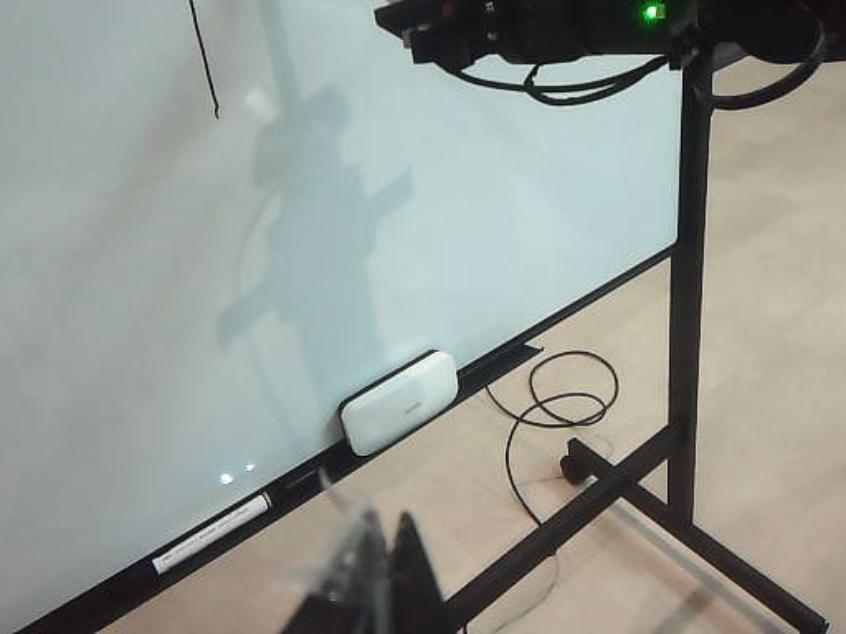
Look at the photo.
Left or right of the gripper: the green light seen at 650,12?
It's right for the green light seen at 650,12.
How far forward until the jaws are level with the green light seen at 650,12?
32.0 centimeters from the fingertips.
